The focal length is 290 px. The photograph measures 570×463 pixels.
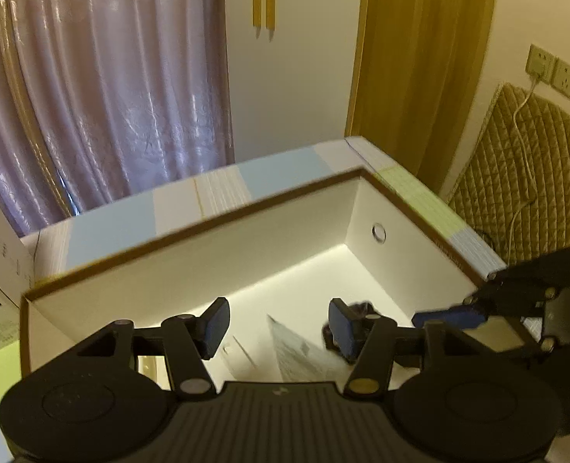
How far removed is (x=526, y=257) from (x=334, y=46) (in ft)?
2.406

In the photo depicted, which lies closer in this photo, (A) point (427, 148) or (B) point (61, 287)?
(B) point (61, 287)

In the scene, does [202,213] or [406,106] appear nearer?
[202,213]

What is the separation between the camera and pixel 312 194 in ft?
0.855

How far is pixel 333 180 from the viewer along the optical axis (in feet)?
0.873

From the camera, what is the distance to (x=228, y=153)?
1.421m

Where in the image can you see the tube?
(301, 354)

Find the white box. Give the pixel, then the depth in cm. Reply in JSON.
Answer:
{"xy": [193, 234], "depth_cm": 21.9}

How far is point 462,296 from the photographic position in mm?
211

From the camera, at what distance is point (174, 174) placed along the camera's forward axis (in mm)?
1362

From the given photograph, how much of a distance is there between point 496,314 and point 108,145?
4.607 ft

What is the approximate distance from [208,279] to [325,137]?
487mm

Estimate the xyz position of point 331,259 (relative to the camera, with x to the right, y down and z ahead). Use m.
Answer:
(0.056, 0.033, 0.342)

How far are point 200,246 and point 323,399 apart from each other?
0.193 m

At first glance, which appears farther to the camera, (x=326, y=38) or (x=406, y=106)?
(x=406, y=106)

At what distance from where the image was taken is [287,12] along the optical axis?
56.1cm

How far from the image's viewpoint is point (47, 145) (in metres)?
0.870

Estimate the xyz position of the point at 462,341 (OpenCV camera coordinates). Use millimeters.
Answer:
(57, 35, 75)

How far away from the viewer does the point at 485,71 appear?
594 mm

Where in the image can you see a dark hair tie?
[362, 308]
